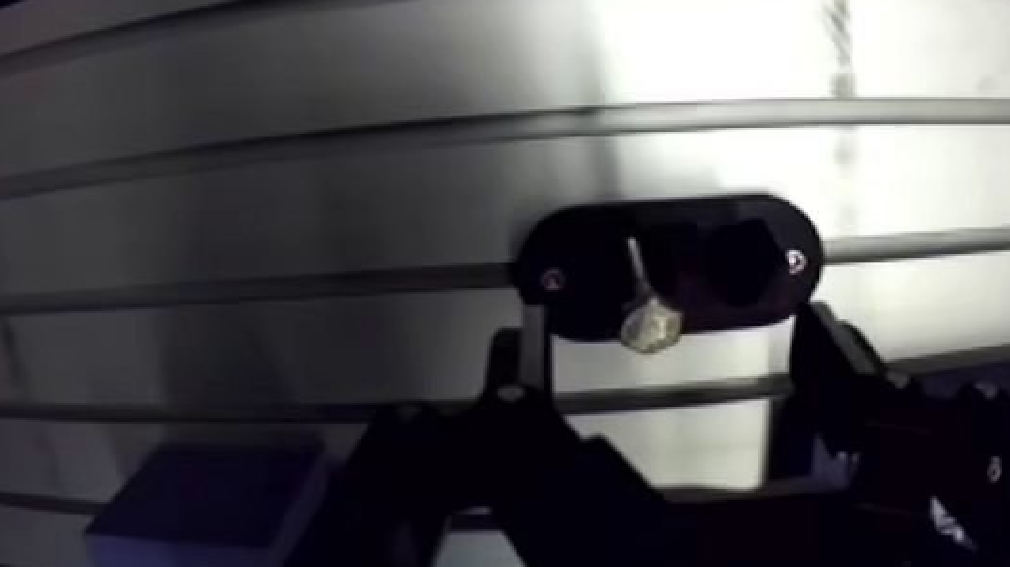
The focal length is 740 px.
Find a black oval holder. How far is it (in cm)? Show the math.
Location: (715, 239)
Edge pixels: (512, 279), (822, 254)
Size in the image = √((822 - 512)² + (279 - 254)²) = 311 px
Physical size ≈ 10.6 cm
Distance = focal length × physical size / size in the image = 740 × 10.6 / 311 = 25.2 cm
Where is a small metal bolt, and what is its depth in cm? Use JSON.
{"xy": [795, 256], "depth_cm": 23.7}
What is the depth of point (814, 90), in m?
0.235
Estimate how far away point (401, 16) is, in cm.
22.9
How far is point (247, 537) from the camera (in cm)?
20.5
